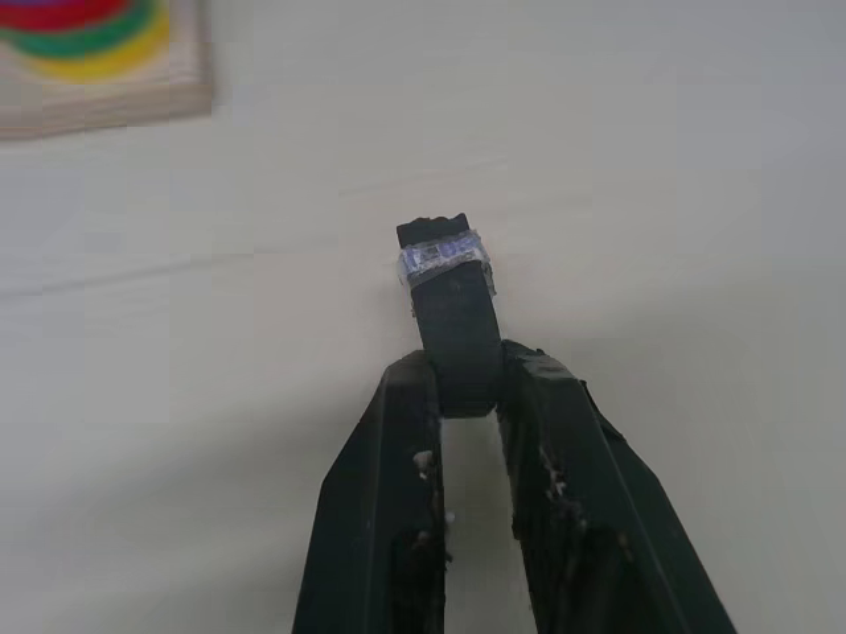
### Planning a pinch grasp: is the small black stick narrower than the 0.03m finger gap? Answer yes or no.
yes

